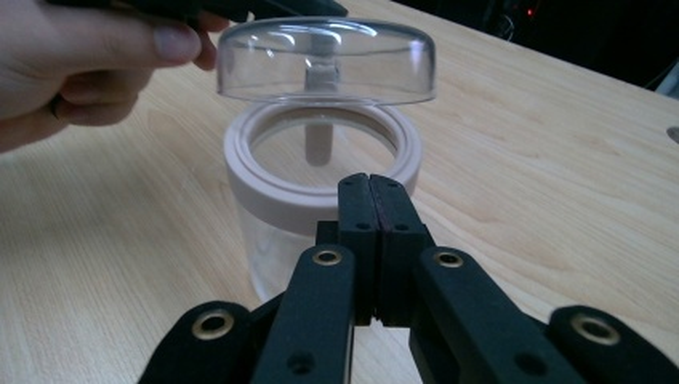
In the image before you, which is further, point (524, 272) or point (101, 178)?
point (101, 178)

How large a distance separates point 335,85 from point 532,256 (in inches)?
7.20

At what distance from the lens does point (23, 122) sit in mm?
156

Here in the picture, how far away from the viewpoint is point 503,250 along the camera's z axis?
0.721 ft

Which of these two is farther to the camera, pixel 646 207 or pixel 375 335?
pixel 646 207

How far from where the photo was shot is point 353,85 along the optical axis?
0.103m

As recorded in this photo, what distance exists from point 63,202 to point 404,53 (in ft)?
0.806

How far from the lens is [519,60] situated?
444 mm

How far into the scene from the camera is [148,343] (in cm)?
16.7

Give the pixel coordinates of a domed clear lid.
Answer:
(325, 61)

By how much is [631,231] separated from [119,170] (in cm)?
36.7

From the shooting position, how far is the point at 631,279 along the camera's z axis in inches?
8.24

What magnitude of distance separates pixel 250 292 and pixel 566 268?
0.621ft

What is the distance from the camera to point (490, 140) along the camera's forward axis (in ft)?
1.015

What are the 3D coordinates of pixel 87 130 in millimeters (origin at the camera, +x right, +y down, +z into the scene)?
(-210, -51, 288)

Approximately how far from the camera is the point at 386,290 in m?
0.079

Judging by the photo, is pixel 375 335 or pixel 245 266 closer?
pixel 375 335

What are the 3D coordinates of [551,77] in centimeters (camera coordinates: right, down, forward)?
(25.4, -13.6, 41.2)
